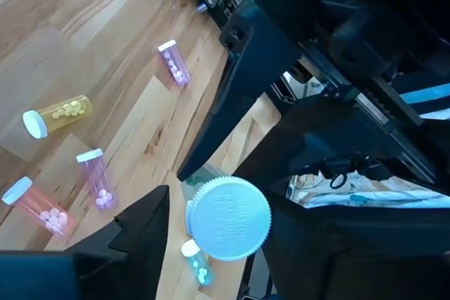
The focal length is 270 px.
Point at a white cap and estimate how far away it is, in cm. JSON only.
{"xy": [33, 121], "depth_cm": 24.9}
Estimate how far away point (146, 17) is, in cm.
38.3
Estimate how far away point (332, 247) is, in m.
0.06
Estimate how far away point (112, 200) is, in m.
0.30
